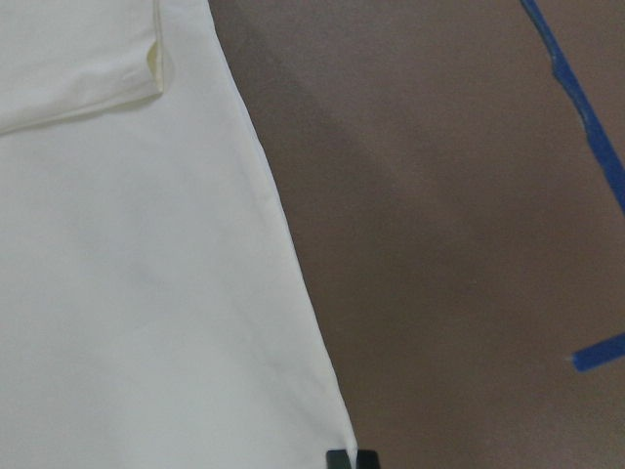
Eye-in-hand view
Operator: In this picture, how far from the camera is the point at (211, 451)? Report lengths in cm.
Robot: 24.5 cm.
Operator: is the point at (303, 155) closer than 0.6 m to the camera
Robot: Yes.
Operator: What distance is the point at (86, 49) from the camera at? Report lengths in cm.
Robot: I'd estimate 28.7 cm.
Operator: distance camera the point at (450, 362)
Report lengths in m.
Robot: Somewhere near 0.236 m.
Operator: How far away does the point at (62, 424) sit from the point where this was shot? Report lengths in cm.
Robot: About 25.8 cm.
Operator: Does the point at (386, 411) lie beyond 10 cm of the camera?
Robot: Yes.
